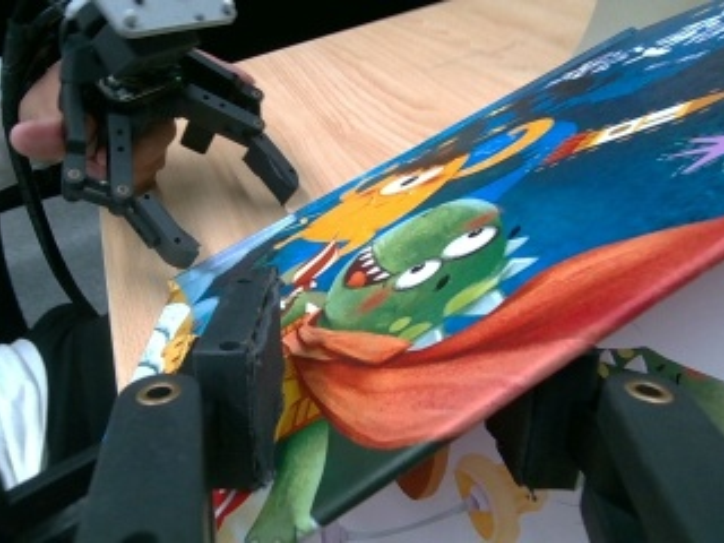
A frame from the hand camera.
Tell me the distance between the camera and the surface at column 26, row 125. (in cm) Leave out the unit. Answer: 24.4
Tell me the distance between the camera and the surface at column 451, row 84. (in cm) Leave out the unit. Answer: 41.8
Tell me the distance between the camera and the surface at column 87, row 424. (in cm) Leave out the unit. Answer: 31.0
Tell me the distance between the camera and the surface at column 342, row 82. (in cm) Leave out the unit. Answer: 44.4
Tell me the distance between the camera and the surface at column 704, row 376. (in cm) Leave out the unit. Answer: 19.9
